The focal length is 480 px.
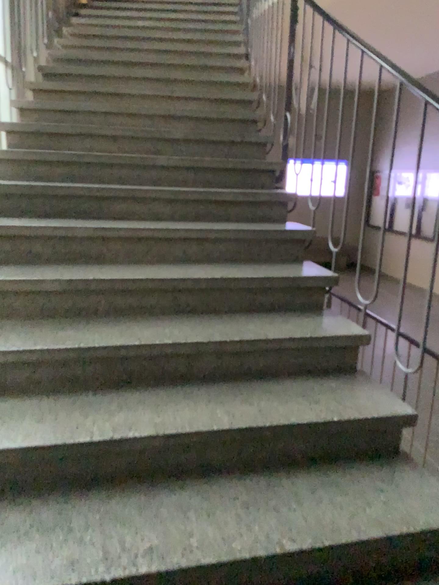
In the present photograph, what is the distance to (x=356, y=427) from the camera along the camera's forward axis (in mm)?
1484

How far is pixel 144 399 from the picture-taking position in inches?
60.6

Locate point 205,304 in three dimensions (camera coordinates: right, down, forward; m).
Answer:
(-0.05, 0.07, 1.91)

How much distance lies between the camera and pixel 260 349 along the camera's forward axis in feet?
5.50

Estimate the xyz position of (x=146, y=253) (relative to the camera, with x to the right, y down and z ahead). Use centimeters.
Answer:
(-32, -14, 213)

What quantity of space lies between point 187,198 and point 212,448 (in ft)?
4.58

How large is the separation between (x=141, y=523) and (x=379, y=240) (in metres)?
1.24

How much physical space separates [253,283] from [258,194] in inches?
30.0

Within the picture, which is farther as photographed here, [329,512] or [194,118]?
[194,118]

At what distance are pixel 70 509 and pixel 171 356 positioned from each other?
556mm

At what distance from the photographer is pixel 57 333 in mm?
1633

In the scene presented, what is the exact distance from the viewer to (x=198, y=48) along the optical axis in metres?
4.17

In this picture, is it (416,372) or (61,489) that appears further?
(416,372)

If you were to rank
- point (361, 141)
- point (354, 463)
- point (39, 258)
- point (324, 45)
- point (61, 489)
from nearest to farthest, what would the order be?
point (61, 489)
point (354, 463)
point (361, 141)
point (39, 258)
point (324, 45)

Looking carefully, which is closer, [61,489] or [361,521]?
[361,521]

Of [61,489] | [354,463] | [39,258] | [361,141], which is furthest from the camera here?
[39,258]

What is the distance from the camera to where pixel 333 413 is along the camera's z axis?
1.46 meters

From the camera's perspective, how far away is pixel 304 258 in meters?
2.24

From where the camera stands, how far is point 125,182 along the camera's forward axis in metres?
2.51

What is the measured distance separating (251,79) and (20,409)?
9.62 ft

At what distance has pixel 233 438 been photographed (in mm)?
1400

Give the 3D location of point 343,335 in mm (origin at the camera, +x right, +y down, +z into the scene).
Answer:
(456, 183, 1759)

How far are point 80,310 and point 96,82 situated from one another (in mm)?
2270
